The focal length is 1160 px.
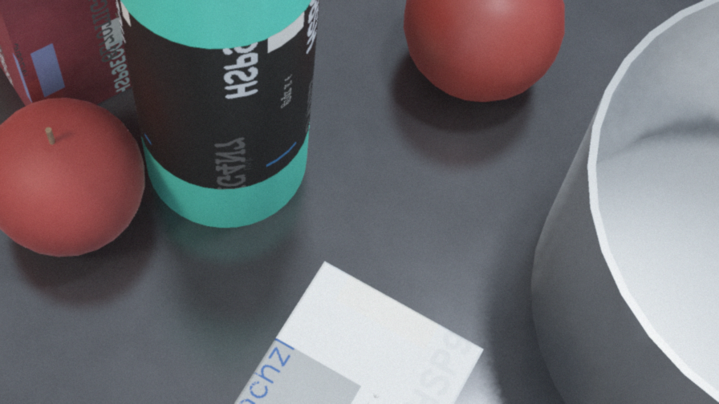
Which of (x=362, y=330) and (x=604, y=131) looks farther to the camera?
(x=604, y=131)

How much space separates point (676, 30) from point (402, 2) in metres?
0.169

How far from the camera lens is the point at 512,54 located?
0.525 m

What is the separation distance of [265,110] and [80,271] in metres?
0.133

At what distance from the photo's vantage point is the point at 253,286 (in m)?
0.526

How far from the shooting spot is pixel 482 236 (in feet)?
1.792

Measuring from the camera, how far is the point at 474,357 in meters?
0.392

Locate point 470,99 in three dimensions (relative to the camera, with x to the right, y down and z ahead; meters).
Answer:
(0.053, -0.049, 0.553)

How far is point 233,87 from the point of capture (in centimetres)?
42.8

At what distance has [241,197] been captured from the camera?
512 millimetres

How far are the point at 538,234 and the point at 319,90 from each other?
12.8 centimetres

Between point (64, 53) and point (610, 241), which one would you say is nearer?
point (64, 53)

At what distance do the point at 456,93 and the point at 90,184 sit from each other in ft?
0.583

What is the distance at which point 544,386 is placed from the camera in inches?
20.34

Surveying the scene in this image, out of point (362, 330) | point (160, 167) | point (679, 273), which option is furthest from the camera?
point (679, 273)

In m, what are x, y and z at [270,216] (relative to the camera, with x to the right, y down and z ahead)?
(-0.041, 0.007, 0.542)

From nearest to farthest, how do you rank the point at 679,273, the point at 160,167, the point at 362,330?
the point at 362,330 → the point at 160,167 → the point at 679,273

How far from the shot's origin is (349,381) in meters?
0.385

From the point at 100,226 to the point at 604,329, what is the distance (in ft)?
0.692

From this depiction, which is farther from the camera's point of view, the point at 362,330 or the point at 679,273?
the point at 679,273

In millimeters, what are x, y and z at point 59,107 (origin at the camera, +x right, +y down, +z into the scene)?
(-127, -40, 491)

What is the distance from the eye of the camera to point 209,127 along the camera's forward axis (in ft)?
1.486

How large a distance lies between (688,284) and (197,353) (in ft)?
0.745
